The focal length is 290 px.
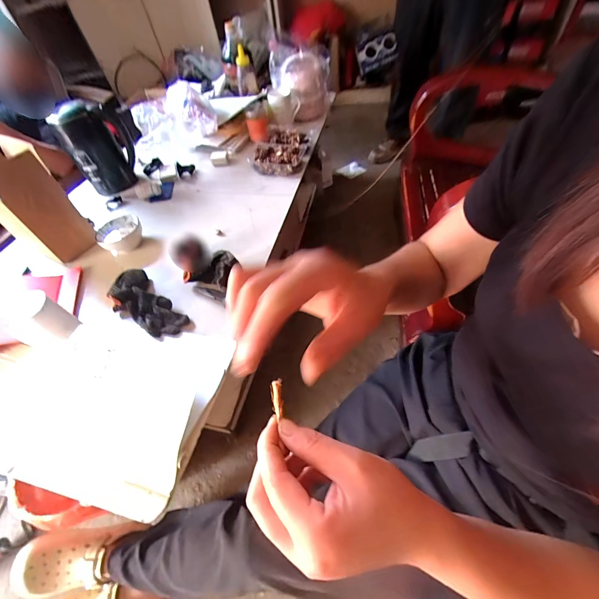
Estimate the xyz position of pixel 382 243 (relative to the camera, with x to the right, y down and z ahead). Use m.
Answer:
(0.755, -0.509, 2.645)

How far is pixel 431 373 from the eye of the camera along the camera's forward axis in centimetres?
47.0

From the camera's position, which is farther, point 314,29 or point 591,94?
point 314,29

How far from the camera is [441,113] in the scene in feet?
4.820

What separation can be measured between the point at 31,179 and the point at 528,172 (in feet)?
2.885

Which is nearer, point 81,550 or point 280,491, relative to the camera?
point 280,491

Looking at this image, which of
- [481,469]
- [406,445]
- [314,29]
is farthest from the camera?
[314,29]

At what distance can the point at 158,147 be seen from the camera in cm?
94.0

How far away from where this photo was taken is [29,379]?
20.84 inches

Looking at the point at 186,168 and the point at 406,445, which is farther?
the point at 186,168

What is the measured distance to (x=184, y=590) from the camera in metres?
0.525

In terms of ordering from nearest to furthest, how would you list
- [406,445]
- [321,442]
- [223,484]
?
[321,442] < [406,445] < [223,484]

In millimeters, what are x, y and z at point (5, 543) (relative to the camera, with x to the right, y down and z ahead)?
(-730, 608, 725)

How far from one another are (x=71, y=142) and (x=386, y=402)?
3.313ft

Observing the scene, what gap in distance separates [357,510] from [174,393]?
44.4cm

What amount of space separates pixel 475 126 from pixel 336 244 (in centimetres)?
124.9

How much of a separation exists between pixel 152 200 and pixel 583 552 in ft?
3.444

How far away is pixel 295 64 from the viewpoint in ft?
3.517

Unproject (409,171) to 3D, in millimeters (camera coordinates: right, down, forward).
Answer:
(471, -548, 1251)

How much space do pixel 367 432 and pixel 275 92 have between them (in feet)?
3.754

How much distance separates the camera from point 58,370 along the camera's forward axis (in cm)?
54.2

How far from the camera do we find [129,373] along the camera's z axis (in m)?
0.559

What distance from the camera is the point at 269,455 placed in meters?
0.195
